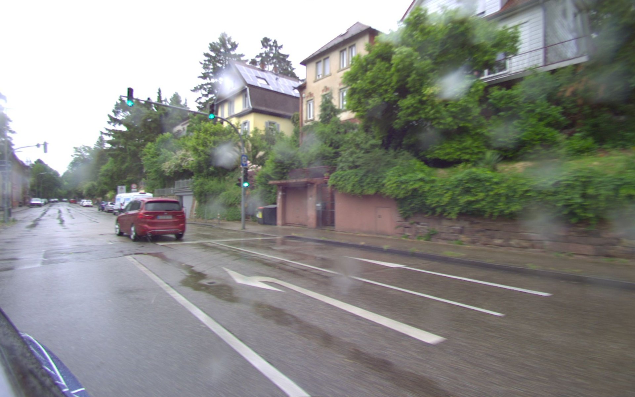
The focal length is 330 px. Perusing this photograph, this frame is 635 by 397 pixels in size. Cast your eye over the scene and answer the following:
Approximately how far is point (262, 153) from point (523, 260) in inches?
964

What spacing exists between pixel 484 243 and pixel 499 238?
46cm

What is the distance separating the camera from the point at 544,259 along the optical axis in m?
8.68

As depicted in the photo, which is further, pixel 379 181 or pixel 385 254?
pixel 379 181

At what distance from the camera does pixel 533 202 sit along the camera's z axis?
873 centimetres

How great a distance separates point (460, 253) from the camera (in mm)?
10183

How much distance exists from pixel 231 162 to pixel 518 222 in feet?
81.3

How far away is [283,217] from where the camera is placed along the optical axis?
60.9 feet

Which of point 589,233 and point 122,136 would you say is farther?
point 122,136

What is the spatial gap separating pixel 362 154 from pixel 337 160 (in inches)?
149

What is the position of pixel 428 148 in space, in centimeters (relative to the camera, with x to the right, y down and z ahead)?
(522, -216, 1487)

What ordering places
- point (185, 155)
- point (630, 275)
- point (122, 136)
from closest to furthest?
point (630, 275)
point (185, 155)
point (122, 136)

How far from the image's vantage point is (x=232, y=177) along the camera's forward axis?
27.8 m

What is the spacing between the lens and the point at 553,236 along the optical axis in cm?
856

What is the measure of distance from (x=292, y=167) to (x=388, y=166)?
7.41 meters

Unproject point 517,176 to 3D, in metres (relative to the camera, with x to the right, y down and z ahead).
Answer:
(5.75, -0.58, 9.25)

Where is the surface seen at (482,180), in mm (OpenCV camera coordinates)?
(5018, -476, 9755)

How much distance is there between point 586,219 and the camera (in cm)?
807

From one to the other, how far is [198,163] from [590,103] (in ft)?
85.0

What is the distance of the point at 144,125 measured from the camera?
48346 millimetres

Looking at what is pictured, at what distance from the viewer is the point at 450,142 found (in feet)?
45.9

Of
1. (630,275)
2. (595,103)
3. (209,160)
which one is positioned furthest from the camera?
(209,160)

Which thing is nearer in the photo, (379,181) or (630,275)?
(630,275)
